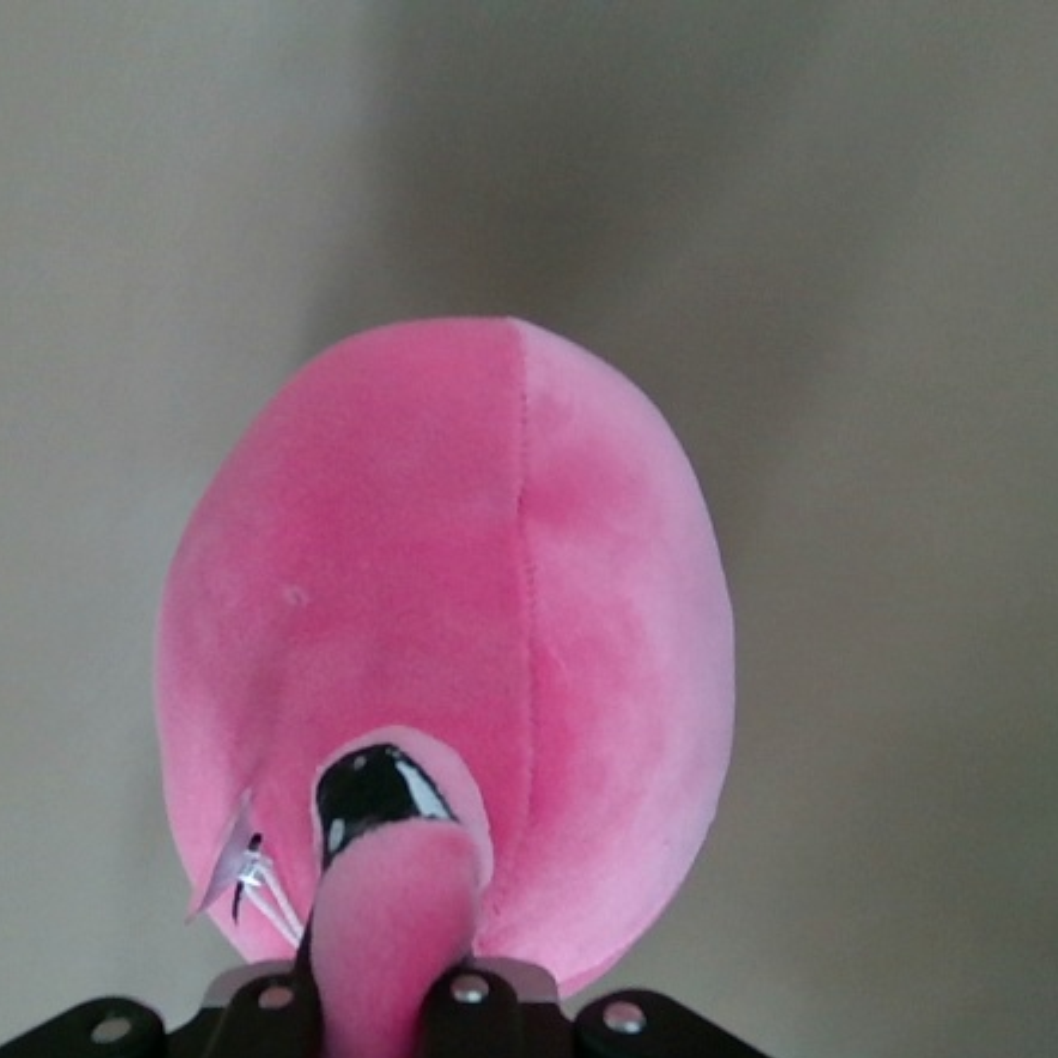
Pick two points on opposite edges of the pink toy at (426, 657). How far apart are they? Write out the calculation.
Actual size: about 13.2 cm
Edge pixels: (278, 396), (605, 970)
Size in pixels = sqrt((605 - 278)^2 + (970 - 396)^2) = 661 px
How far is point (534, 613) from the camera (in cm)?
16.6
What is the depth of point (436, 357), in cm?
18.9
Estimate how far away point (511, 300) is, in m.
0.406
